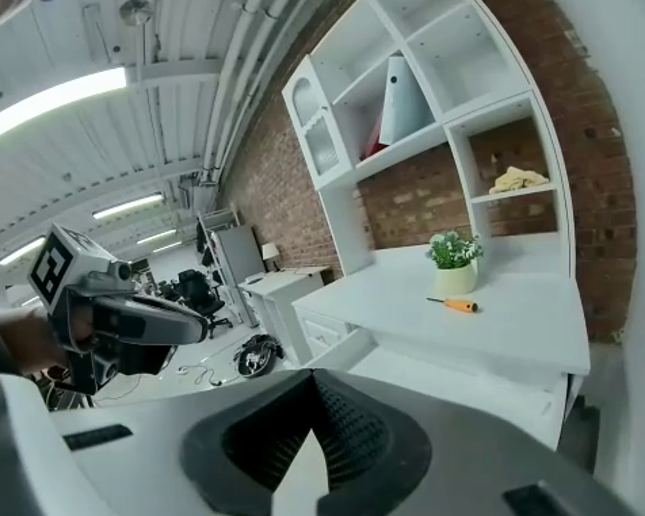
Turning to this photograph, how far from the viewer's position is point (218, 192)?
383.2 cm

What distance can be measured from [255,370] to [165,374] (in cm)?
151.4

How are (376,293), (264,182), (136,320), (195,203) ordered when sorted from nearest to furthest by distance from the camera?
1. (136,320)
2. (376,293)
3. (264,182)
4. (195,203)

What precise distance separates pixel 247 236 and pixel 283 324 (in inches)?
69.41

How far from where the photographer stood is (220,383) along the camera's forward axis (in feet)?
5.297

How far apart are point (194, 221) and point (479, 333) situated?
209.87 inches

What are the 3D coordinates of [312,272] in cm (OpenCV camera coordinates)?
(-8.5, 12.3, 168.6)

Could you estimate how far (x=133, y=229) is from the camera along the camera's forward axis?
11.927ft

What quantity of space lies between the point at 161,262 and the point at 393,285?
508.8 cm

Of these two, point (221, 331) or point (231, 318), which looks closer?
point (221, 331)

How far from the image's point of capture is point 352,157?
0.868 metres

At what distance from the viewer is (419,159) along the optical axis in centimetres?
91.1

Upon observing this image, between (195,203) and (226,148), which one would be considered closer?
(226,148)

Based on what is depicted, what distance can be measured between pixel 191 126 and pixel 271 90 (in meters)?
1.337

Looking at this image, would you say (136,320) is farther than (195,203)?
No

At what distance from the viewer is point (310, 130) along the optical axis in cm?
98.3

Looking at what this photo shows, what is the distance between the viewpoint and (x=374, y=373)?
0.521 metres

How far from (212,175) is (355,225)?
9.466 ft

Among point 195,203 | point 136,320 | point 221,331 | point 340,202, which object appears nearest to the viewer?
point 136,320

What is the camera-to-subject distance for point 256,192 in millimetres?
2496

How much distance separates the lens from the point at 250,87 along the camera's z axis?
1.527 m

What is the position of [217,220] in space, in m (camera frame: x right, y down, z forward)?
(-1.757, -0.657, 3.197)

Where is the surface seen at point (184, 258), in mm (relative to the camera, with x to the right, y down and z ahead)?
(-3235, -37, 4275)
